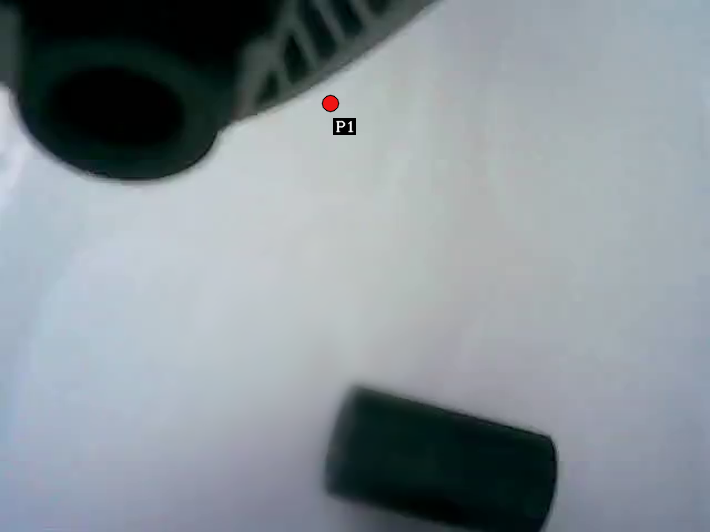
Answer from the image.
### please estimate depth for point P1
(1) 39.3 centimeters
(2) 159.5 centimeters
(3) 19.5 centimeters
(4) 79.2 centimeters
3

